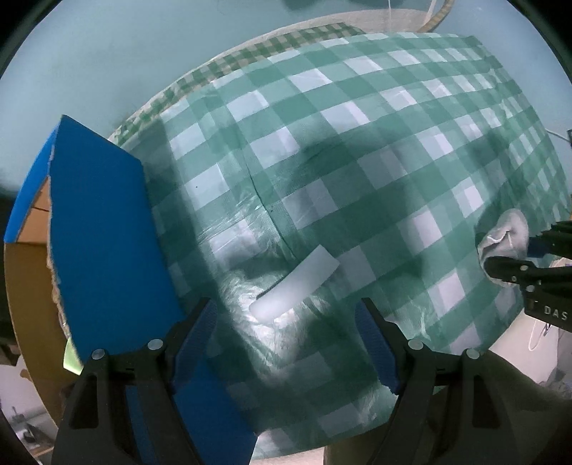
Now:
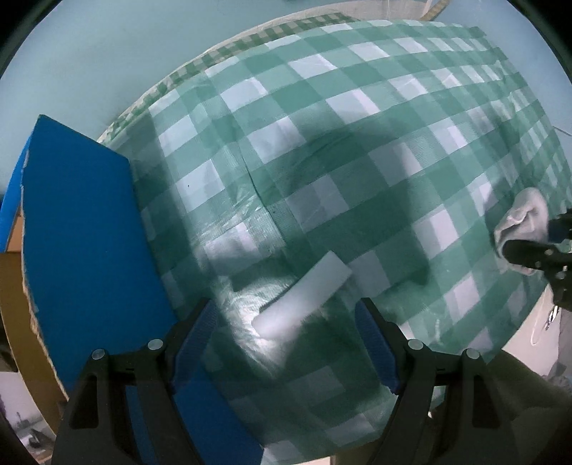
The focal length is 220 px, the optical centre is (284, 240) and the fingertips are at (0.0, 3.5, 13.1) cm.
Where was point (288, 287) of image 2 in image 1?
[283, 277]
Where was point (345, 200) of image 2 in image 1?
[334, 201]
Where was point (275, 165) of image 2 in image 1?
[274, 170]
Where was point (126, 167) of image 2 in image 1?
[139, 168]
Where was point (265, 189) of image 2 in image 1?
[265, 191]
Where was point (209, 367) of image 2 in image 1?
[210, 352]
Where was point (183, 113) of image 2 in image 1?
[192, 121]
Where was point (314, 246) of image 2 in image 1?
[306, 241]
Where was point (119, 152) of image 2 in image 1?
[133, 154]
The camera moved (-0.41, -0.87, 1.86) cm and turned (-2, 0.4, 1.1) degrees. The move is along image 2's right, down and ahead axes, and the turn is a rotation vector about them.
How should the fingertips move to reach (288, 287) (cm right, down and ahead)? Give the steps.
Same point in image 1: (283, 277)
Lens distortion: small
Corrected for the turn = (283, 277) rotated by (2, -0.4, -1.1) degrees = (282, 269)
Shift in y = 269 - 287 = -18 px
Pixels from centre = 269 - 240 = 29 px
Depth = (focal length * move down - pixels from centre * move ahead) / shift = (220 * (-0.87) - 29 * 1.86) / (-18) = (-191.4 - 53.94) / (-18) = -245.34 / (-18) = 13.6 cm
Right of the camera = (x - centre x) * depth / focal length = (288 - 284) * 13.6 / 220 = 0.2 cm
Down from the camera = (y - centre y) * depth / focal length = (287 - 240) * 13.6 / 220 = 2.9 cm
From the fingertips = (right, down, depth) - fingertips = (0.2, 2.9, 13.6) - (0.0, 3.5, 13.1) = (0.2, -0.6, 0.5) cm
If I closed now, would that point be between the fingertips? maybe
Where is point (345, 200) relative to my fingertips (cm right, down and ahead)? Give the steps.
Same point in image 1: (334, 201)
Lens distortion: too large to triangulate
Depth: about 14.0 cm
Right of the camera: about 4.0 cm
Down from the camera: about -2.7 cm
From the fingertips = (right, down, depth) - fingertips = (4.0, -2.7, 14.0) - (0.0, 3.5, 13.1) = (4.0, -6.2, 0.9) cm
If I closed now, would that point be between the fingertips? no
